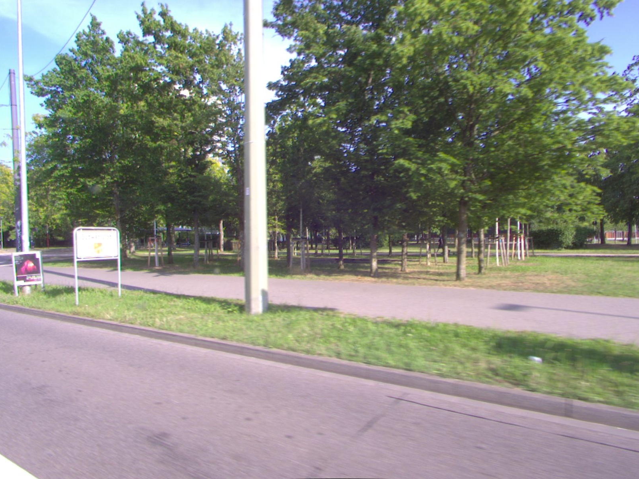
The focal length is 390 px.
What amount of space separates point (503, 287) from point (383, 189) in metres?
4.32

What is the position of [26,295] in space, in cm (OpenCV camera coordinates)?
(-774, 143, 1076)

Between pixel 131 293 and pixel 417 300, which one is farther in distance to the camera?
pixel 131 293

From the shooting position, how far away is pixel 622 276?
11.8 meters

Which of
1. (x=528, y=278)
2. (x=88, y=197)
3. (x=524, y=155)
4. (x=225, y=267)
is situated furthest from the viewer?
(x=88, y=197)

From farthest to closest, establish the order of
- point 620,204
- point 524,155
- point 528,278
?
1. point 620,204
2. point 528,278
3. point 524,155

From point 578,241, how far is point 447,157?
31727mm

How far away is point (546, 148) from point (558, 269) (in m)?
8.30

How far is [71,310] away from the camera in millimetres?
8569

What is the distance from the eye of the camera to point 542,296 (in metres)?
8.27

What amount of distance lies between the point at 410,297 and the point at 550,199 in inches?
173

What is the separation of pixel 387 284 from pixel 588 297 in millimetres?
4784

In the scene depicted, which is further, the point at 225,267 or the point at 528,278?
the point at 225,267

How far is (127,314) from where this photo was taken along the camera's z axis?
7.93m

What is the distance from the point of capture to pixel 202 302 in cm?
851

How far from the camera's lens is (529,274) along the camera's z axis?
13516mm

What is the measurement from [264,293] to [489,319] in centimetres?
406

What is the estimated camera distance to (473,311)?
23.2 feet

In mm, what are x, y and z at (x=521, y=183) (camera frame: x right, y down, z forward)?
(5822, -1536, 11040)

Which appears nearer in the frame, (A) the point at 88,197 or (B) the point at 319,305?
(B) the point at 319,305

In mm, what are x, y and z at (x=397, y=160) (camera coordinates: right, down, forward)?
(2163, -2102, 10783)

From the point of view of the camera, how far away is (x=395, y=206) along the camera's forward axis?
10.9 m

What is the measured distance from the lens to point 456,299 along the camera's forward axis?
827 cm
